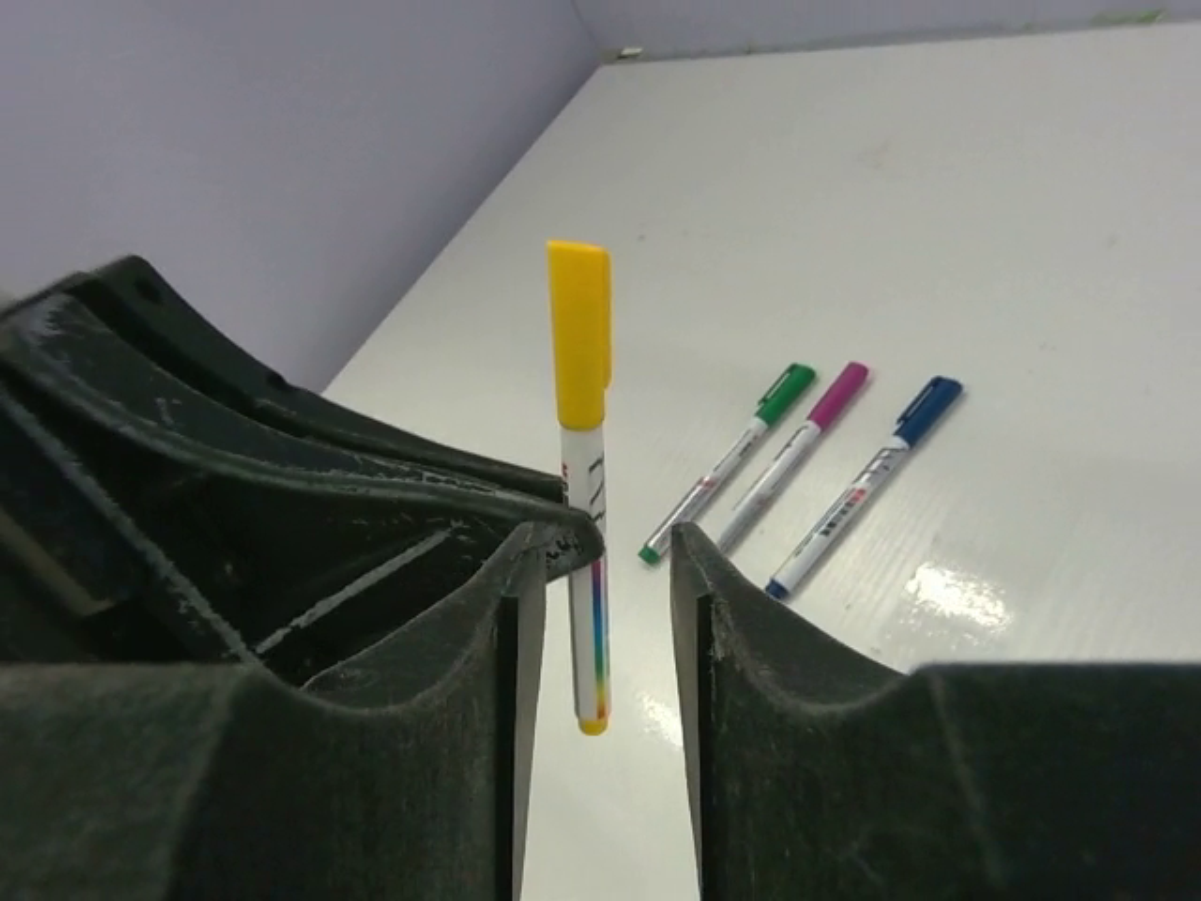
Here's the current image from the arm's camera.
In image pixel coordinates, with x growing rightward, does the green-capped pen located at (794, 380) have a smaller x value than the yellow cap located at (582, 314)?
No.
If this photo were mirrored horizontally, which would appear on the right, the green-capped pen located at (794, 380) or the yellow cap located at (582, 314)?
The yellow cap.
